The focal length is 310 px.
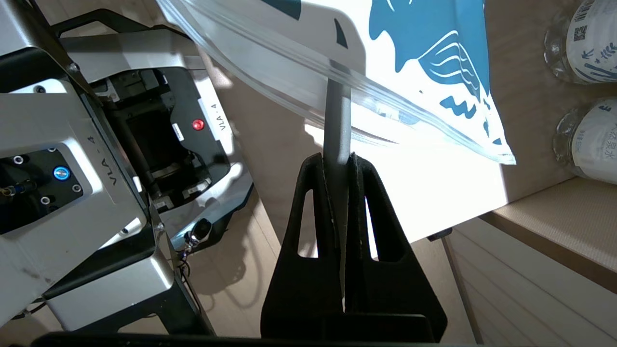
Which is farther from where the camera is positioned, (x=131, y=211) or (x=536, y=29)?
(x=131, y=211)

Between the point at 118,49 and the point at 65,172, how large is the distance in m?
0.45

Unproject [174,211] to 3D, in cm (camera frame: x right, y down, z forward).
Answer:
(-34.9, 9.8, 79.5)

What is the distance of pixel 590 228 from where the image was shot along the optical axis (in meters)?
0.23

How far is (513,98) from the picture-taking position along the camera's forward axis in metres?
0.27

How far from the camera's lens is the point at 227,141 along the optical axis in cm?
79.4

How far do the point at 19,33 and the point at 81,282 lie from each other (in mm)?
299

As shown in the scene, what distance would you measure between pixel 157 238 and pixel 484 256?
36.16 inches

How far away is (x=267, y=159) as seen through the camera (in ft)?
0.86

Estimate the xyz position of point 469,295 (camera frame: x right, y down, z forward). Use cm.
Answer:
(63.6, 49.2, 124.0)

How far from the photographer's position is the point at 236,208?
84.7cm

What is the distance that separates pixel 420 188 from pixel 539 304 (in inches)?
28.76

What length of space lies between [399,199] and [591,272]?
13.7 centimetres

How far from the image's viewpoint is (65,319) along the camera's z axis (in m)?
0.40

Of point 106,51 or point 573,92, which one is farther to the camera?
point 106,51

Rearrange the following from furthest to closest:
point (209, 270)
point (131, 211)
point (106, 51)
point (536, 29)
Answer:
point (209, 270)
point (106, 51)
point (131, 211)
point (536, 29)

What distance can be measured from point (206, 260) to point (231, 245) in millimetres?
111

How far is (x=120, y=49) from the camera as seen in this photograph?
2.348 ft

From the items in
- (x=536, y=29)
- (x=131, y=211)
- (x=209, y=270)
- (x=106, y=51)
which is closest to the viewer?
(x=536, y=29)

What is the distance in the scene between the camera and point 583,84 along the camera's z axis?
0.26 metres

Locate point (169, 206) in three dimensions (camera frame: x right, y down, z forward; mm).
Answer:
(-383, 89, 841)

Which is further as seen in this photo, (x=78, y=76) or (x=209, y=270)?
(x=209, y=270)

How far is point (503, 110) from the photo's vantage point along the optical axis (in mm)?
272
